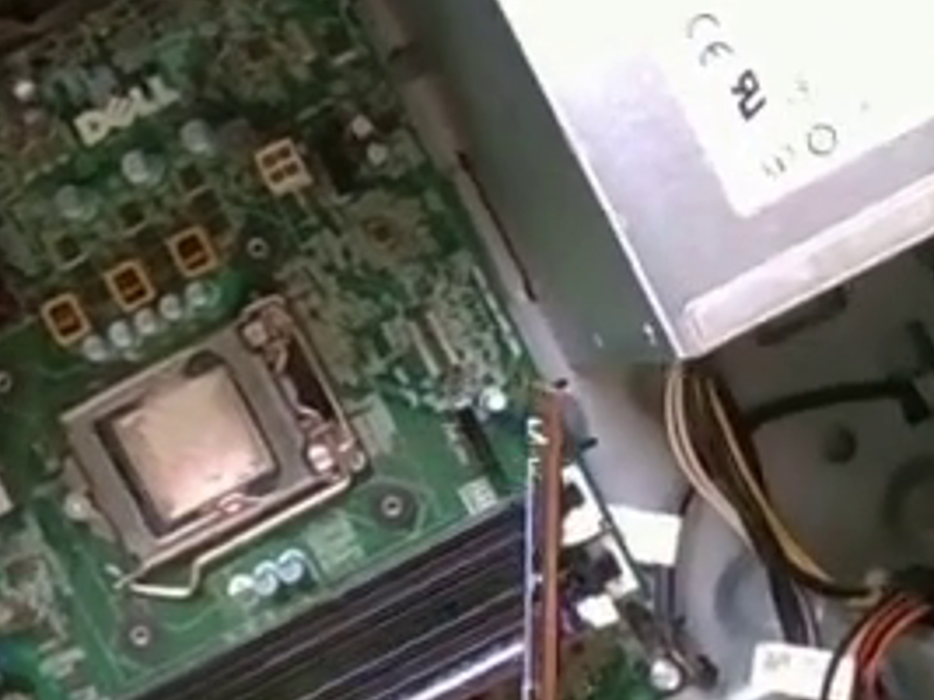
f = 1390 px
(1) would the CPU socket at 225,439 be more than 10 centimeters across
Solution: No
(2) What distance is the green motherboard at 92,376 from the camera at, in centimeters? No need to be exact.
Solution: It's roughly 36 centimeters from the lens.
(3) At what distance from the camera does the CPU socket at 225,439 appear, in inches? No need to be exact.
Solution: 14 inches.
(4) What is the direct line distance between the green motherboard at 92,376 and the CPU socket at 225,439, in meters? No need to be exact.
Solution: Best guess: 0.04 meters.
